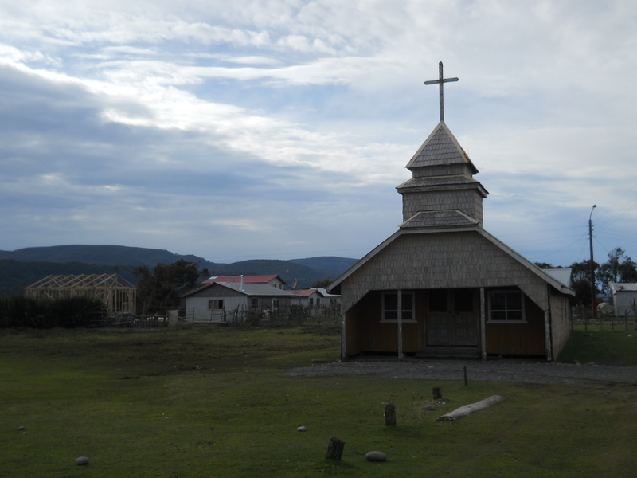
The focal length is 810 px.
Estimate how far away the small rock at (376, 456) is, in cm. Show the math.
Endpoints: (365, 456), (387, 456)
True size ≈ 24.7 cm
Size in pixels = 387 - 365 = 22 px
Distance = focal length · true size / size in pixels = 810 · 24.7 / 22 = 909.4 cm
